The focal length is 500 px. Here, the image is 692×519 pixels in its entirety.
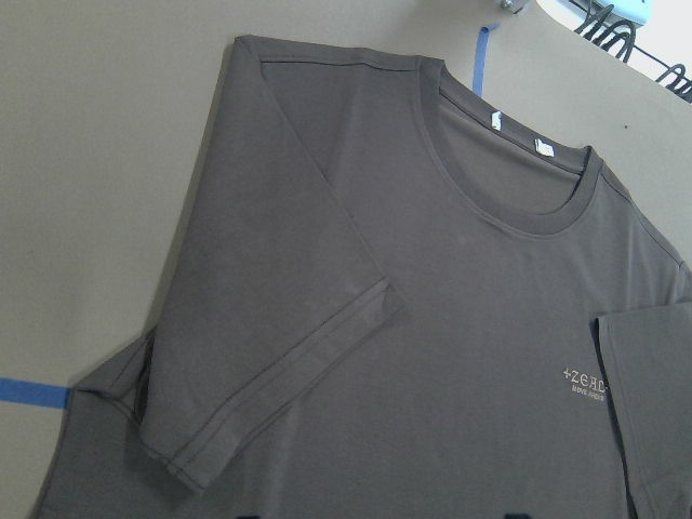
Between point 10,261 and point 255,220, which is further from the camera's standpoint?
point 255,220

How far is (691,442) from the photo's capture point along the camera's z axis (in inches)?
17.44

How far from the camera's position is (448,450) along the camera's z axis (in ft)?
1.08

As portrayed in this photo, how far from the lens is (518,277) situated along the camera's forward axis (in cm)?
39.1

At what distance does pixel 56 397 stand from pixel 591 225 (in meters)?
0.42

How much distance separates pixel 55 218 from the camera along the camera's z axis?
25.8 centimetres

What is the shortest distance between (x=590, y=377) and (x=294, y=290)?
25.9 cm

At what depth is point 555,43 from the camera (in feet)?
1.56

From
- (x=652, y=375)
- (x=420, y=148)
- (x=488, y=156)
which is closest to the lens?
(x=420, y=148)

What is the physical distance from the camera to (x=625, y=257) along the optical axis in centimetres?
45.5

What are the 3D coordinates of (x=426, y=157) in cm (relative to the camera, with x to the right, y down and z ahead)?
(6.0, -7.8, 37.5)

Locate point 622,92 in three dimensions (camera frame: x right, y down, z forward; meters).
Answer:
(0.280, -0.173, 0.510)

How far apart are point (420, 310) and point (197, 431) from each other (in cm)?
16.2

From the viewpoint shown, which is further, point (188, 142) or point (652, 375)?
point (652, 375)

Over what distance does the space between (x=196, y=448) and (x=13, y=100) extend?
204mm

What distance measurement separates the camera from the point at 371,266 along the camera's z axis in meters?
0.33

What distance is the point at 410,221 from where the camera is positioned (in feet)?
1.17

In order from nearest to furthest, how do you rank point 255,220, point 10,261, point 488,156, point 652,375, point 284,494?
point 10,261 → point 284,494 → point 255,220 → point 488,156 → point 652,375

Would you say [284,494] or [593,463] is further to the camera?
[593,463]

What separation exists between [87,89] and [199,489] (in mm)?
223

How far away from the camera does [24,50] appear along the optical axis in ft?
0.88

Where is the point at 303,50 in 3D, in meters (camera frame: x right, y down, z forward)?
(-0.030, -0.146, 0.347)

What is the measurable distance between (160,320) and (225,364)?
0.04m
